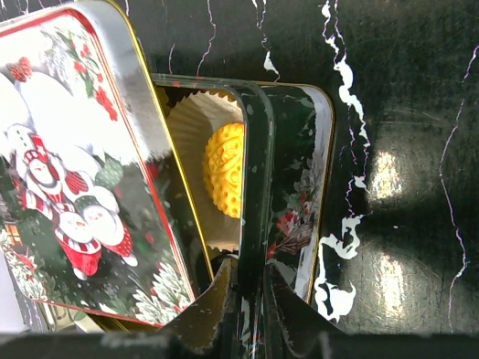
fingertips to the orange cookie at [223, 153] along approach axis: 5.7 centimetres
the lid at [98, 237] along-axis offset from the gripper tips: 3.4 centimetres
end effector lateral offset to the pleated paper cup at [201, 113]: left 2.5 centimetres
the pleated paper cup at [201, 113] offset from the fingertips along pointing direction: 7.3 centimetres
